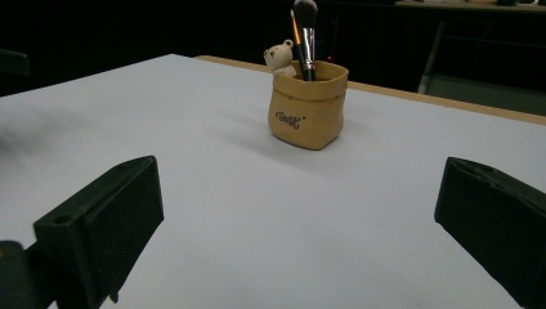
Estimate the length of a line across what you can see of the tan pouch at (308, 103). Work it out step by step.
Real size ~ 7.5 cm
Edges: (271, 100), (341, 107)
Size in pixels = sqrt((341 - 271)**2 + (107 - 100)**2) = 70 px
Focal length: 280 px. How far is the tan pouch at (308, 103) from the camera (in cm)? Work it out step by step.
Depth = focal length * real size / size in pixels = 280 * 7.5 / 70 = 30.0 cm
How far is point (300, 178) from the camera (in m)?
0.264
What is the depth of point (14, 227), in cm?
22.1
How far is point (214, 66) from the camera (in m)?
0.590
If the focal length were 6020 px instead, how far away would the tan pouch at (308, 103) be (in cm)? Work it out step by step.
Depth = focal length * real size / size in pixels = 6020 * 7.5 / 70 = 645.0 cm
